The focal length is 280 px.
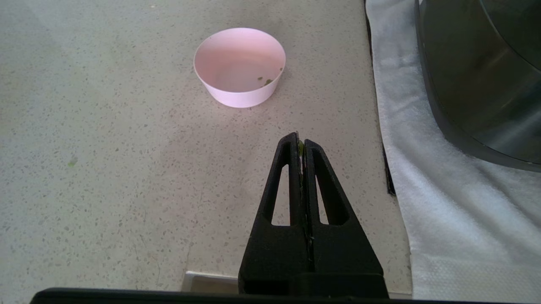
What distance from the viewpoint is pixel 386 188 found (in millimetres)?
316

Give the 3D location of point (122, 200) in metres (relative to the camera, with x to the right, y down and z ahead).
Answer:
(-0.168, 0.051, 0.308)

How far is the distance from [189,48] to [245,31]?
95 millimetres

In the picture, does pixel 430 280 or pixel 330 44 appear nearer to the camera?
pixel 430 280

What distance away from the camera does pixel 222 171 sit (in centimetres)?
32.7

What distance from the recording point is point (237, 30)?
0.405 metres

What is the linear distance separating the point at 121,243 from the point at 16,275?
10.2cm

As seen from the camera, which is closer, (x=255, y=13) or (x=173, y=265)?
(x=173, y=265)

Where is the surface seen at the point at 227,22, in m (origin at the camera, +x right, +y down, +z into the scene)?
(-0.074, -0.226, 0.462)

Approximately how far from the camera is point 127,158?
1.095ft

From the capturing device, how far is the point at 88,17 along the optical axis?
0.458 meters

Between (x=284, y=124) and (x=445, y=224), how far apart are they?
215 millimetres

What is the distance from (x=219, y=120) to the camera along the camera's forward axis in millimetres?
362

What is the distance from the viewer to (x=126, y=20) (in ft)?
1.498

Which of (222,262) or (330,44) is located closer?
(222,262)

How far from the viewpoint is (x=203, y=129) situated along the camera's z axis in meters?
0.354

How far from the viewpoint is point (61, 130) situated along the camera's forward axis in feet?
1.159

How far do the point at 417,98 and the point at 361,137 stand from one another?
10.1cm

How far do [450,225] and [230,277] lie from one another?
23.6 centimetres

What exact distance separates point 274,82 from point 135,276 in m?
0.263

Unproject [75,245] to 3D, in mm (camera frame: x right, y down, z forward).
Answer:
(-206, 94, 285)
